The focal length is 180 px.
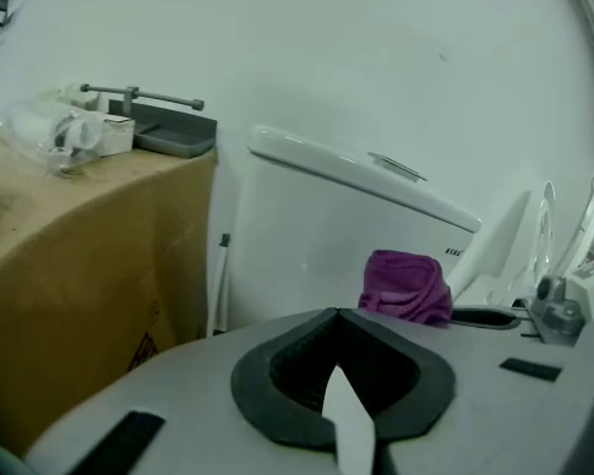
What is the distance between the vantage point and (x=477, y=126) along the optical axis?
29.8 centimetres

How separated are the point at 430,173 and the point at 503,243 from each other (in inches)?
24.34

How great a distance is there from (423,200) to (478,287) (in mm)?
736

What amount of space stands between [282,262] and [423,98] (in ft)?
1.48

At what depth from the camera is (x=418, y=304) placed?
11.7cm

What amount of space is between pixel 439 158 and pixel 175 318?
68.1cm

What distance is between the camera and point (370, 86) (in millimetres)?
281

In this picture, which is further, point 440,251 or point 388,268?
point 440,251

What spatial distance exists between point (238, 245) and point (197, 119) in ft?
0.94

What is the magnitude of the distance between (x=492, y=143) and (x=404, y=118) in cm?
34.6

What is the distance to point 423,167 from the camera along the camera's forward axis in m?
0.36

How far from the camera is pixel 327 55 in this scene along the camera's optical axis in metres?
0.26

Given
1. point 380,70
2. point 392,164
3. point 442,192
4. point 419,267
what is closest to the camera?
point 419,267

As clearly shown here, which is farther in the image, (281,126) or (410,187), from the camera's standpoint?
(281,126)

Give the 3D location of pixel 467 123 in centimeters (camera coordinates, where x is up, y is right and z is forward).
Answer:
(29.6, 43.2, 29.7)

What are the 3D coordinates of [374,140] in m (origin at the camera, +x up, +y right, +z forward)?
(0.208, 0.159, 0.337)

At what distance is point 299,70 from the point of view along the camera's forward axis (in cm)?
27.2

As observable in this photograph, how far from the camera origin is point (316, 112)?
1.026 ft

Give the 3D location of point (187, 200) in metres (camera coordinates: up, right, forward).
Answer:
(0.056, -0.177, 0.284)

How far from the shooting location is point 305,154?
0.516 feet

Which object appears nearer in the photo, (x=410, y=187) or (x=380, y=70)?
(x=410, y=187)

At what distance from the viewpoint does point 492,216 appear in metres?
0.44

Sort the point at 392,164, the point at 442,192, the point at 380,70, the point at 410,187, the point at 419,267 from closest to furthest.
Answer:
the point at 419,267 → the point at 410,187 → the point at 392,164 → the point at 380,70 → the point at 442,192
